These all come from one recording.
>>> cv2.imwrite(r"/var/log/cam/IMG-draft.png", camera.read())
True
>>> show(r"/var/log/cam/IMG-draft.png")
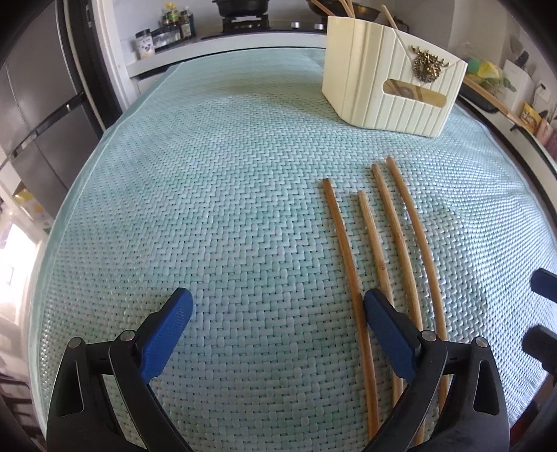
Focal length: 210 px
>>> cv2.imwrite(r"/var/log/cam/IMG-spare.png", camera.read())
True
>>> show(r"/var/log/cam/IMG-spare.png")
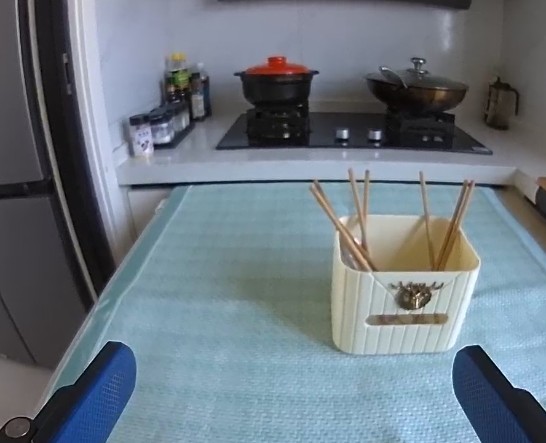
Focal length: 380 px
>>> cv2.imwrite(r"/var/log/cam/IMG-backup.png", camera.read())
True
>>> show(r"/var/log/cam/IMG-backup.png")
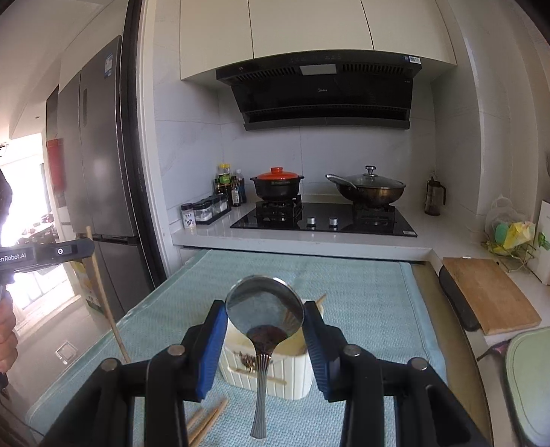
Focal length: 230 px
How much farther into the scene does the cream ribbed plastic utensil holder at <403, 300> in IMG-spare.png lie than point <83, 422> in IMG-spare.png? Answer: The cream ribbed plastic utensil holder at <403, 300> in IMG-spare.png is 11.9in farther back.
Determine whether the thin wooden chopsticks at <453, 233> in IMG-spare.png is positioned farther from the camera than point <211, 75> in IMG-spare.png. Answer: No.
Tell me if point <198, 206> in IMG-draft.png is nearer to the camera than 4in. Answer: No.
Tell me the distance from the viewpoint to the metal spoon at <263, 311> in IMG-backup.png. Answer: The camera is 4.2in from the metal spoon at <263, 311> in IMG-backup.png.
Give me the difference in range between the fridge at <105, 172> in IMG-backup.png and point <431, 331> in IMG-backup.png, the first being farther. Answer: My estimate is 19.5in.
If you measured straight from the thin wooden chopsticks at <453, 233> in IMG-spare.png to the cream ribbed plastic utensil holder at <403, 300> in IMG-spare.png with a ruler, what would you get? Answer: Straight line: 5.0in.
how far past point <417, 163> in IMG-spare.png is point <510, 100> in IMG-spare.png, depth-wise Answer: 10.8in farther.
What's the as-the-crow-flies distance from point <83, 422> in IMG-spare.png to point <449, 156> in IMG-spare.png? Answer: That's roughly 38.1in.
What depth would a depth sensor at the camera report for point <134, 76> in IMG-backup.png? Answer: The camera is 26.4in from point <134, 76> in IMG-backup.png.
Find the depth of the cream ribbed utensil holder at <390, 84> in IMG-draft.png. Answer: That's 6.3in.
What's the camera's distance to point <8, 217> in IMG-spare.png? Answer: It's roughly 36.9in from the lens.
